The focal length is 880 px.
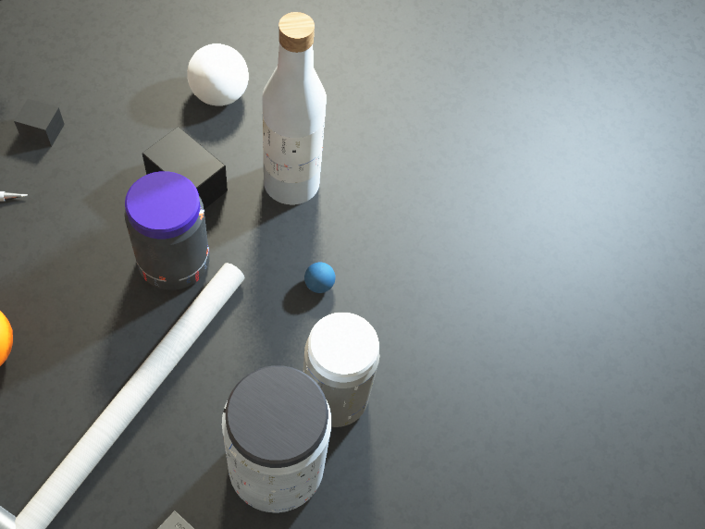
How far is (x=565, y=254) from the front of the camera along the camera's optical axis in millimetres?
922

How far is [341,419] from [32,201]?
0.40 meters

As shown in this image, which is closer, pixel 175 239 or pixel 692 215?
pixel 175 239

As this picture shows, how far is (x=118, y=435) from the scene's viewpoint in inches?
30.55

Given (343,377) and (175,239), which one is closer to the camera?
(343,377)

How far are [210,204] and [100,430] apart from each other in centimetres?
26.8

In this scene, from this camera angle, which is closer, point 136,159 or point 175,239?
point 175,239

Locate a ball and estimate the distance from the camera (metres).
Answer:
(217, 74), 0.929 metres

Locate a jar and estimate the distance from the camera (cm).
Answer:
(276, 437), 65.4 cm

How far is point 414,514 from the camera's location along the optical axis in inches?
30.56

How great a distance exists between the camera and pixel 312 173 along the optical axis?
0.89 meters

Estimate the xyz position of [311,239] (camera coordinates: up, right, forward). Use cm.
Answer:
(2.6, -4.3, 90.7)

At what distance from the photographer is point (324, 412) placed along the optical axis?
26.25 inches

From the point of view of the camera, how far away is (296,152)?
0.85 meters

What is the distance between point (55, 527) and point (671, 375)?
59.1 cm

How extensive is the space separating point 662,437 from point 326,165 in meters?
0.44

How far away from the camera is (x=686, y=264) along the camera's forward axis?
0.93m

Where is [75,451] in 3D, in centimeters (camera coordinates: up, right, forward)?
(-16.2, -23.9, 75.6)

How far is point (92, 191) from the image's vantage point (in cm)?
91.4
